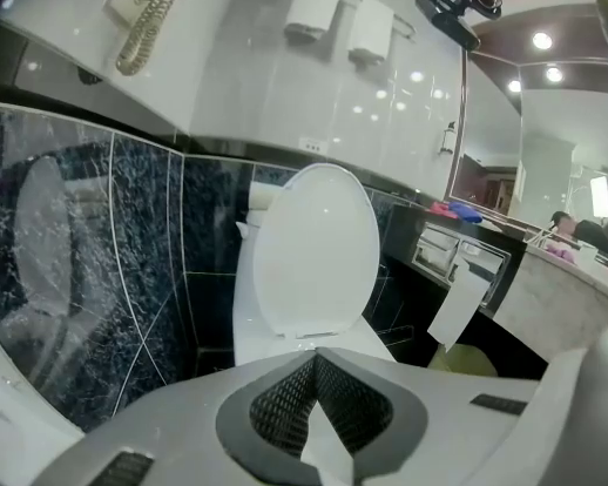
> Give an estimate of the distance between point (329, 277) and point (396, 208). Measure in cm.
Around 49cm
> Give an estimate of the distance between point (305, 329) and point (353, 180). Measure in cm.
Around 42cm
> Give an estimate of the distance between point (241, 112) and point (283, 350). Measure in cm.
Around 69cm
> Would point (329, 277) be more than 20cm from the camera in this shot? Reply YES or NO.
YES
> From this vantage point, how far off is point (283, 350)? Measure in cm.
Around 37cm
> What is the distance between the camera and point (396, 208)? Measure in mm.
Around 719mm
